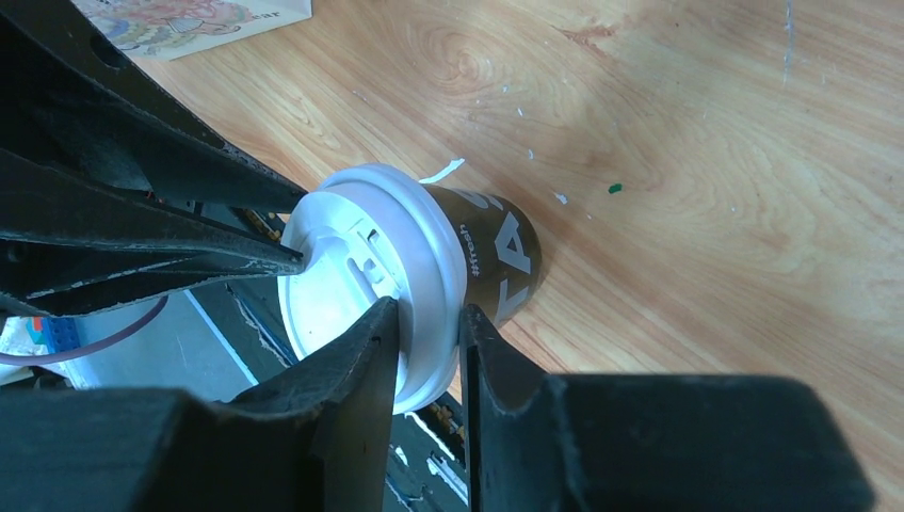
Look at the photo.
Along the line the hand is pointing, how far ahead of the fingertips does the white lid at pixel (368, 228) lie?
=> Estimated 1.6 cm.
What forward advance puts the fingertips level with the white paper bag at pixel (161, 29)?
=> About 23.4 cm.
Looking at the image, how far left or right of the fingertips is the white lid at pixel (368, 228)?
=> 1.9 cm to the left, more or less.
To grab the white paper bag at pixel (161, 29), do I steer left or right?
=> Looks like left.
